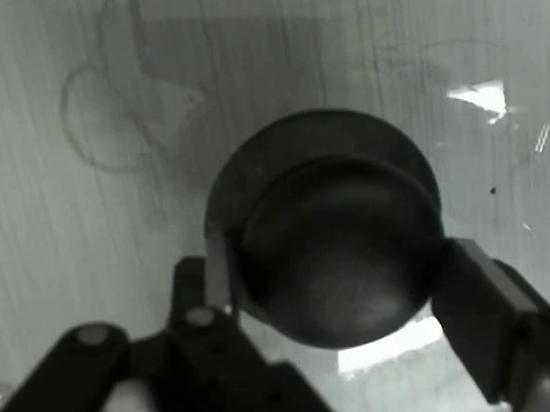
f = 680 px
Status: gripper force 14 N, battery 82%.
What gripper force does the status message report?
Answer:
The reported gripper force is 14 N.
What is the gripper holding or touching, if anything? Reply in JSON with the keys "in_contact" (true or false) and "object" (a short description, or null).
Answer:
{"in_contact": true, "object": "round black object with a domed top"}
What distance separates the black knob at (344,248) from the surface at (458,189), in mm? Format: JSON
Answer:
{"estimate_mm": 70}
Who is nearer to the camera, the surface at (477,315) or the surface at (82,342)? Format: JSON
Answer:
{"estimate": "surface at (82,342)"}
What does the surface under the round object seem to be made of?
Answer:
It looks like a smooth, shiny material with a streaky, wood-like grain, perhaps laminate.
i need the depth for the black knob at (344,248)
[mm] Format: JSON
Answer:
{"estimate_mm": 158}
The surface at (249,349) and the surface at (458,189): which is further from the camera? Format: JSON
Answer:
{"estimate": "surface at (458,189)"}
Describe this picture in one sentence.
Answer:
A gripper with dark fingers is closed around a round black domed object on a shiny grey surface with faint streaks and bright reflections.
